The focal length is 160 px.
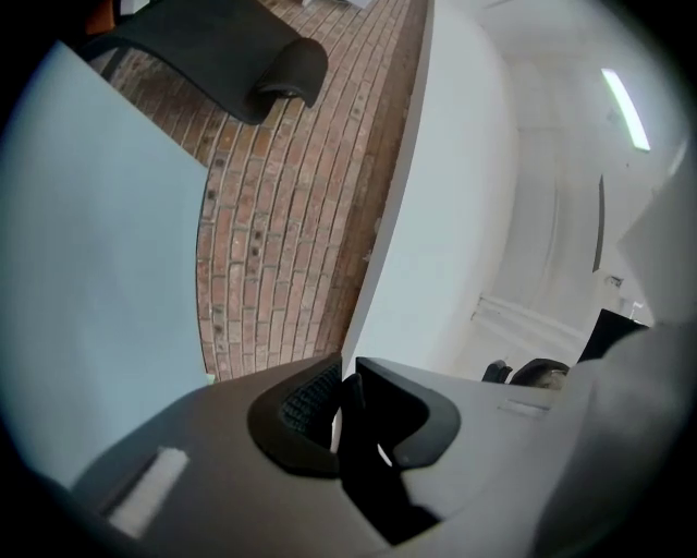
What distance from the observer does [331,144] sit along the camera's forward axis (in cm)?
52.1

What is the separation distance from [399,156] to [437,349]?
1.357 metres

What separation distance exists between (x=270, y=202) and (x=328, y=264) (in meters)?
0.325

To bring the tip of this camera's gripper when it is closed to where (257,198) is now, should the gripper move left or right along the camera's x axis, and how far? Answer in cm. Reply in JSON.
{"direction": "left", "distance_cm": 31.2}

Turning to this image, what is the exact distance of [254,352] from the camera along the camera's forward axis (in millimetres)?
651

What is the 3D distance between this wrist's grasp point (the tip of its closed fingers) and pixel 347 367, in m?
0.759

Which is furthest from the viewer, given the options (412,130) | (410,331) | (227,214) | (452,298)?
(452,298)

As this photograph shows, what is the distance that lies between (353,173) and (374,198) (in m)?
0.140

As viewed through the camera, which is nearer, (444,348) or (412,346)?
(412,346)

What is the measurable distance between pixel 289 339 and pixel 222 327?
29.4 centimetres

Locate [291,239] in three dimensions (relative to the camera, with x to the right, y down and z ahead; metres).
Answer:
(-0.210, -0.139, 0.579)

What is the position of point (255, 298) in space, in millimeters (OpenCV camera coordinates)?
(-359, 81, 584)

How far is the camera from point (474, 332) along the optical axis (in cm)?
149.1

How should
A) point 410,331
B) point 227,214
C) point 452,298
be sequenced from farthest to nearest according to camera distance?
point 452,298 > point 410,331 > point 227,214

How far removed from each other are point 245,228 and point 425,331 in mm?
1096

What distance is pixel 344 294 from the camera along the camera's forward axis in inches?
30.26

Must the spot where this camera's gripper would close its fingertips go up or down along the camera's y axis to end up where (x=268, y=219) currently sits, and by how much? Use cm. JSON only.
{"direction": "up", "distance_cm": 25.2}

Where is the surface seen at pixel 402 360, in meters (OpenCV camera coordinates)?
(0.345, 0.534, 0.962)

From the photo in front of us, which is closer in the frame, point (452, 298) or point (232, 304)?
point (232, 304)

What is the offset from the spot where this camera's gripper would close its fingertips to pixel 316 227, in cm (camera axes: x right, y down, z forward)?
(-13.0, -24.4, 49.8)

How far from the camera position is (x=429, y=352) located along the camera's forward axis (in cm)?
112.8

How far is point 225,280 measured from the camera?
51.3 cm

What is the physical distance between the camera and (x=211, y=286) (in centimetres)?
49.2

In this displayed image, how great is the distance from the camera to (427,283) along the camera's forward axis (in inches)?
31.89

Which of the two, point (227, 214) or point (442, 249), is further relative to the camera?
point (442, 249)

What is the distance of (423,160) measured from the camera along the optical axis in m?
0.563

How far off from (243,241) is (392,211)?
0.567 metres
